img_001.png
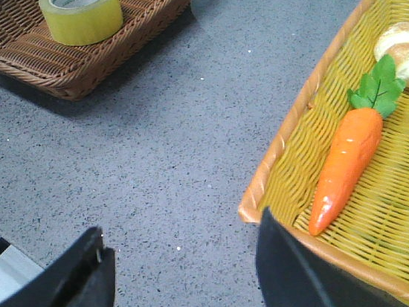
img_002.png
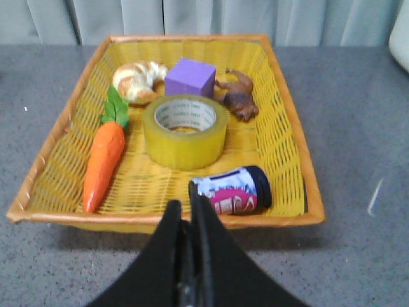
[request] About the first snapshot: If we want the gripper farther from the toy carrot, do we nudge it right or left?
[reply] left
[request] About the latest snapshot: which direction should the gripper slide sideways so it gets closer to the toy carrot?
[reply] left
